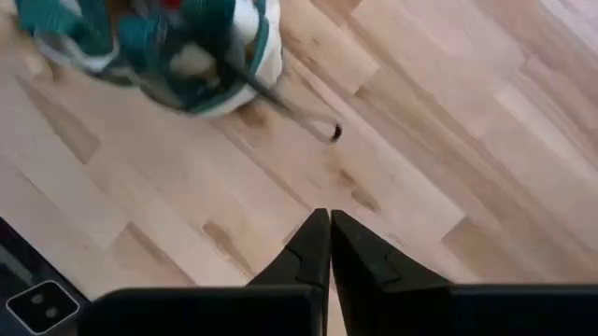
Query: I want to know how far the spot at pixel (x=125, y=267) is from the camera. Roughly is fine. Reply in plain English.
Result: Approximately 30 cm.
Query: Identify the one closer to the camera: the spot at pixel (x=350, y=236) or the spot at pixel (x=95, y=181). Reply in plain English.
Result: The spot at pixel (x=350, y=236) is nearer the lens.
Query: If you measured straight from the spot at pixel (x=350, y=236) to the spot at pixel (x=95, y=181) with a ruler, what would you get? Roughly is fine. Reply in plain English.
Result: That's roughly 31 cm.
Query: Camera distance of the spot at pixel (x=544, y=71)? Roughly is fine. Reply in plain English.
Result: Looks like 25 cm.
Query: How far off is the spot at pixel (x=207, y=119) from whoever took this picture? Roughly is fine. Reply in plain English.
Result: I'd say 28 cm.
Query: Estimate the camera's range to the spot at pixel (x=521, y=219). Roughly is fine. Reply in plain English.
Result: 26 cm, roughly.
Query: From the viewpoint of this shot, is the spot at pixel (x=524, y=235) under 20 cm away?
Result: Nope.
